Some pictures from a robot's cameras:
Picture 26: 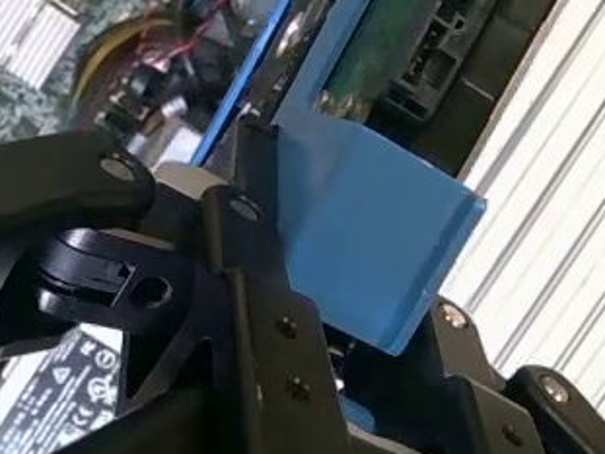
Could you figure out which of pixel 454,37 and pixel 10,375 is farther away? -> pixel 10,375
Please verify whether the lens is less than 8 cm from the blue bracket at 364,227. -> No.
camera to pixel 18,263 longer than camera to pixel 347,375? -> No.
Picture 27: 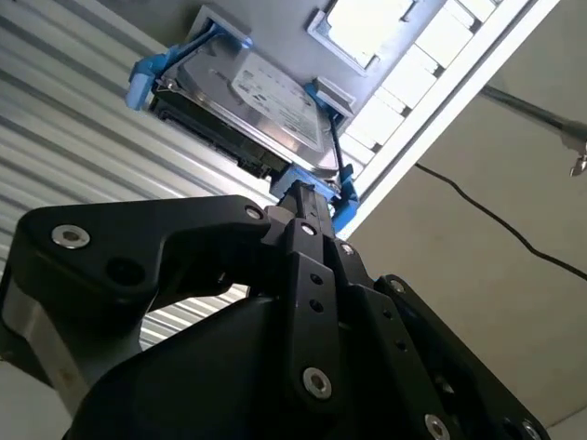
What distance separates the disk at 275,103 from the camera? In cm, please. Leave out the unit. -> 20.6
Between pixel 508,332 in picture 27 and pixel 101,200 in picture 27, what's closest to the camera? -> pixel 101,200 in picture 27
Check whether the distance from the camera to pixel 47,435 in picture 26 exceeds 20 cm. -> Yes.
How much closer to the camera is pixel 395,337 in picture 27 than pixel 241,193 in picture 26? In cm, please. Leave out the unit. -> 4.0
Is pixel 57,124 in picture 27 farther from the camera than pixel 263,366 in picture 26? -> Yes.
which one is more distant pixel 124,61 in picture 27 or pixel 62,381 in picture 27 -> pixel 124,61 in picture 27
